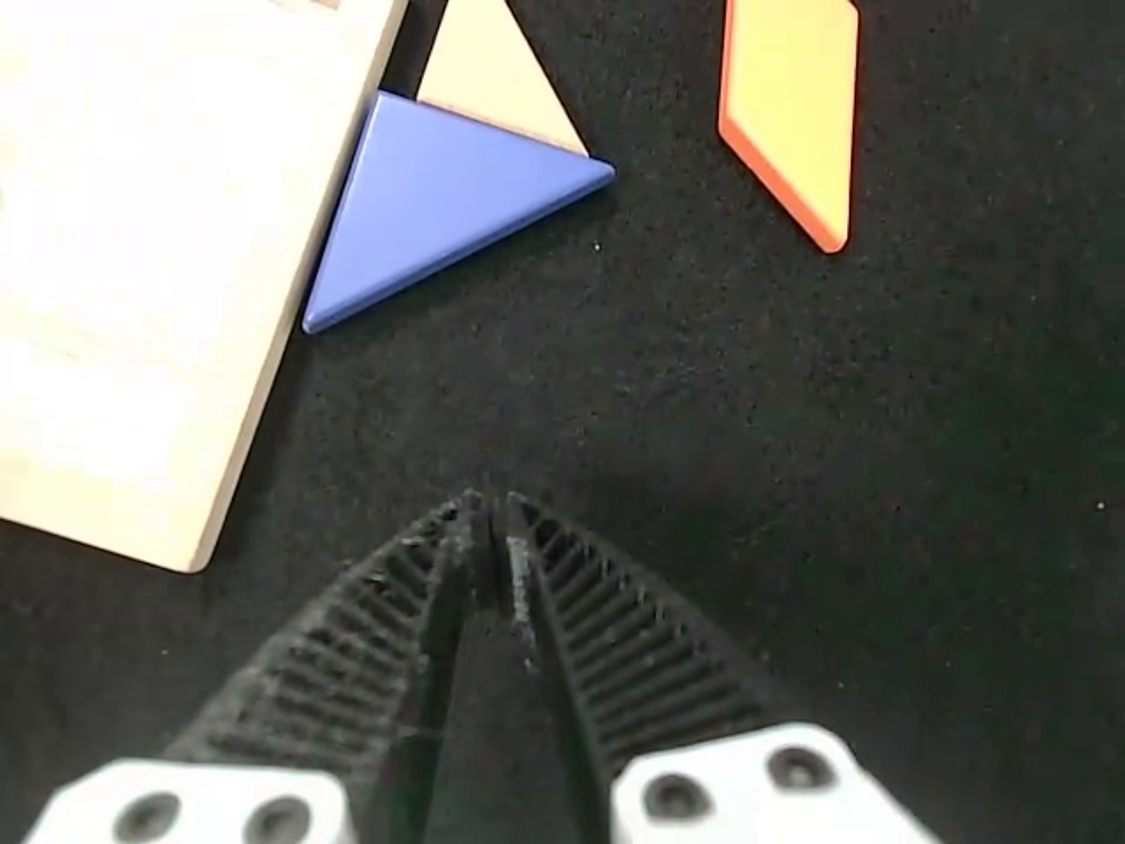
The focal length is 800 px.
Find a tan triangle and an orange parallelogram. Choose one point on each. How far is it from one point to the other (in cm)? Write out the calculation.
Tan triangle: pixel (493, 69), depth ≈ 15.4 cm
Orange parallelogram: pixel (791, 104), depth ≈ 16.2 cm
Difference across the image ≈ 6.0 cm
Depth difference = 16.2 - 15.4 = 0.8 cm
Distance = √(difference across the image² + depth difference²) = √(6.0² + 0.8²) = 6.1 cm
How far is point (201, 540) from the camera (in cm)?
14.7
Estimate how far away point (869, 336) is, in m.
0.164
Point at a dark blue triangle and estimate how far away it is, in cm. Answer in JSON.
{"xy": [450, 194], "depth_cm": 15.1}
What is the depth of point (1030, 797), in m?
0.161
